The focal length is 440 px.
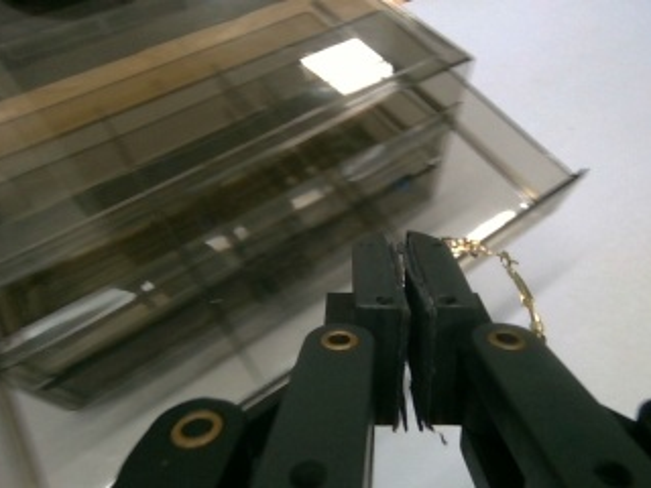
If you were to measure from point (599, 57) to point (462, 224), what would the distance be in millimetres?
226

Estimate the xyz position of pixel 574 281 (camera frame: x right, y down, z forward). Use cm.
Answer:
(14.9, 2.2, 25.4)

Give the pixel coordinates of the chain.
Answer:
(521, 291)

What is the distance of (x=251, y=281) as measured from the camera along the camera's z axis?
0.236m

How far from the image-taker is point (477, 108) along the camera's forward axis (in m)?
0.333

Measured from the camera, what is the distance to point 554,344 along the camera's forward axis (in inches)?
9.21

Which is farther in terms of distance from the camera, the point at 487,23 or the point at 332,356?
the point at 487,23

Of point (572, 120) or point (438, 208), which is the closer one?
point (438, 208)

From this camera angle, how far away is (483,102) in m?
0.336

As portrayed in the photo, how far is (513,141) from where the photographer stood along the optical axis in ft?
1.032

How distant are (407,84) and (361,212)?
3.25 inches

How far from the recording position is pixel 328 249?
0.849 ft

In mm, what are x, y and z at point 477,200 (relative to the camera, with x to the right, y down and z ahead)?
(101, -29, 287)

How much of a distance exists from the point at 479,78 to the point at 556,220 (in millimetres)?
143

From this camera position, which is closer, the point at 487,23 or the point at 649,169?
the point at 649,169

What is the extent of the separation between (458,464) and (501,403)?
0.172m

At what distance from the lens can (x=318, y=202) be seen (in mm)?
208

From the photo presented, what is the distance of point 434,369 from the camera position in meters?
0.077
